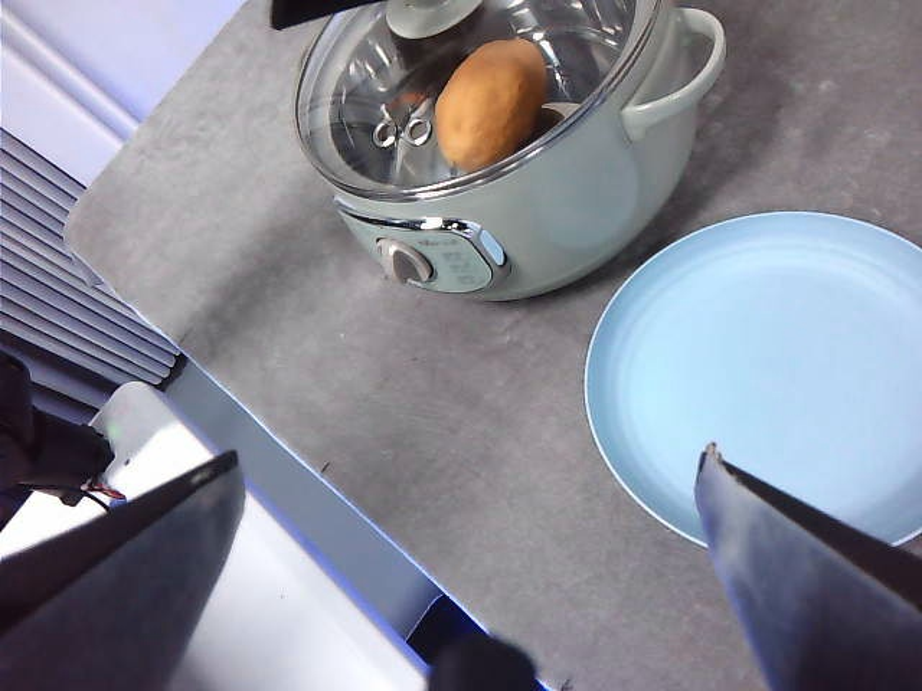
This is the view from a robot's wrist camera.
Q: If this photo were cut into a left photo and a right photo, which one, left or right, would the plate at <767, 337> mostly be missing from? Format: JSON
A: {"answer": "left"}
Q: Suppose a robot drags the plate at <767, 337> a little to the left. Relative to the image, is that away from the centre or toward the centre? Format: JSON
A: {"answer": "toward the centre"}
